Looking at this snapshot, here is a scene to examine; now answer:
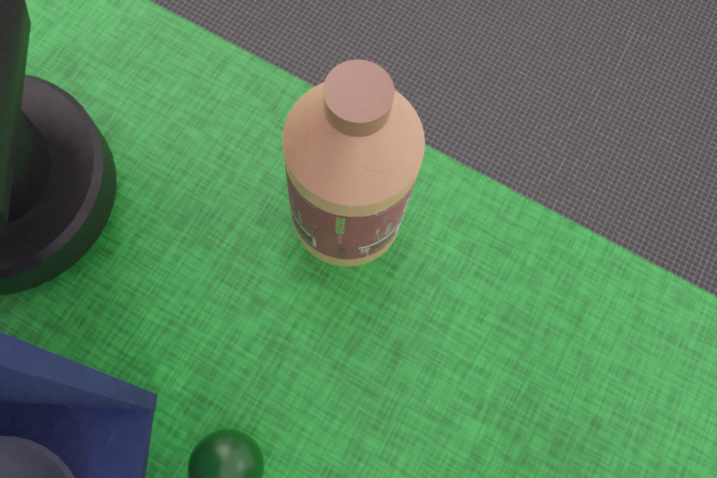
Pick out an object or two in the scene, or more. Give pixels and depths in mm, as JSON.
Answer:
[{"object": "bottle", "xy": [351, 163], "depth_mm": 301}]

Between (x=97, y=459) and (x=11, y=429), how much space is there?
50 mm

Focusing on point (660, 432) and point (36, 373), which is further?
point (660, 432)

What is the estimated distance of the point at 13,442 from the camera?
0.34m

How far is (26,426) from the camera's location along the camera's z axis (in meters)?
0.36

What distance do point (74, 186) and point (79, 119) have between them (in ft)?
0.14

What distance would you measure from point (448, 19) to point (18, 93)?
3.241 ft

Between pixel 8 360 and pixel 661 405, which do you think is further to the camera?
pixel 661 405

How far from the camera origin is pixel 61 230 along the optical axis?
37.3cm

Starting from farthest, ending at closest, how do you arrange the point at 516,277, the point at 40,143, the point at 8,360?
1. the point at 516,277
2. the point at 40,143
3. the point at 8,360

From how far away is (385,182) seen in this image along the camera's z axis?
310mm

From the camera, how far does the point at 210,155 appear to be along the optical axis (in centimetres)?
43.0

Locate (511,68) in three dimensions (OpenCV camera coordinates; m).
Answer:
(0.268, -0.298, 1.175)

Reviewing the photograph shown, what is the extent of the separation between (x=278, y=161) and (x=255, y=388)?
0.14 m

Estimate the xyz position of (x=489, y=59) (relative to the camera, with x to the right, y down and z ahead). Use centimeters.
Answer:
(22.9, -31.4, 117.8)

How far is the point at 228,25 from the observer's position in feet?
3.85

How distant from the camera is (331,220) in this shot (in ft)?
1.11

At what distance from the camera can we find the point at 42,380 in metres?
0.23
